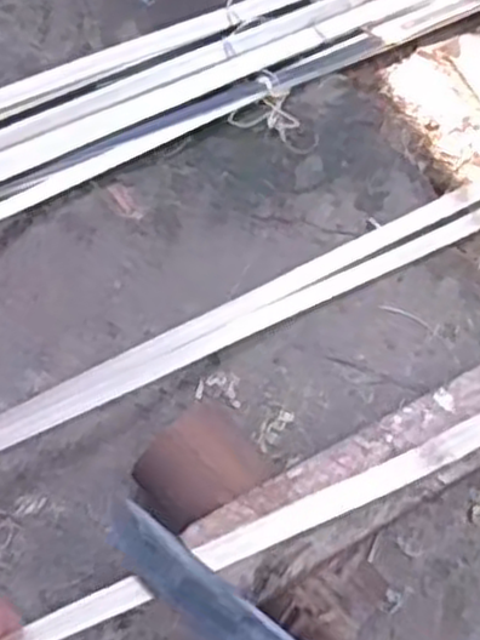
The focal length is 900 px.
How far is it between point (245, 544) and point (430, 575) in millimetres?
158

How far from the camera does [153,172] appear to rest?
0.768 metres

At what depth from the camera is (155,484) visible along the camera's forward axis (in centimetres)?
62.8

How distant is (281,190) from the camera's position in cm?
76.0

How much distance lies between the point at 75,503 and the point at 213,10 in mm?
466

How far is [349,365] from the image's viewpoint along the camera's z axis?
0.699 m

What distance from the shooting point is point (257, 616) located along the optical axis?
542 mm

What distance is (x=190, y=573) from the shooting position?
1.813 feet

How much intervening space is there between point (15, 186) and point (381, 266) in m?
0.314

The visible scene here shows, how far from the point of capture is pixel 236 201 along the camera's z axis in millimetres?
759

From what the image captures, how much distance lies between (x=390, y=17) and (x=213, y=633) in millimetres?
567

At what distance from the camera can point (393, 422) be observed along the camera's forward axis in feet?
1.995

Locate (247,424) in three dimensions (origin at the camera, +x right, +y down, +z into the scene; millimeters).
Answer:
(6, 76, 681)

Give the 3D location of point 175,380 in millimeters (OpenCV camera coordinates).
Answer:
(-49, 44, 696)

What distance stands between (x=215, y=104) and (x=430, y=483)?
38.6cm

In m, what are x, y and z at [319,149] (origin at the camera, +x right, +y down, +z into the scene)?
(0.069, -0.148, 0.773)

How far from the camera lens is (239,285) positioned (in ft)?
2.379
